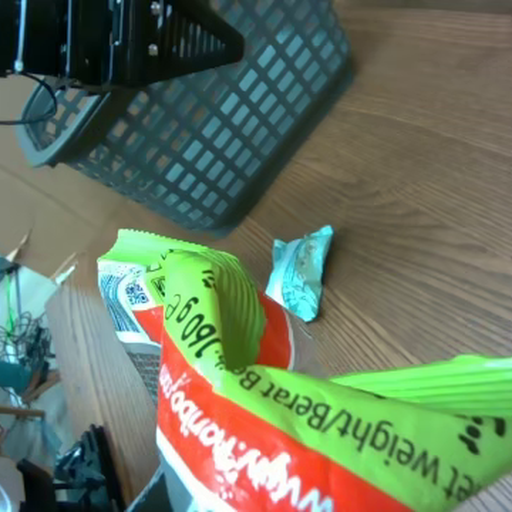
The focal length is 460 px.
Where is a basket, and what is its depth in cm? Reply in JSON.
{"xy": [188, 141], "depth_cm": 55.6}
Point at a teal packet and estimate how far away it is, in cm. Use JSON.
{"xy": [299, 256], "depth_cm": 51.3}
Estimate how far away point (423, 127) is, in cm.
54.2
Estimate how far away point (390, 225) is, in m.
0.506
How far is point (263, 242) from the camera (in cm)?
62.4
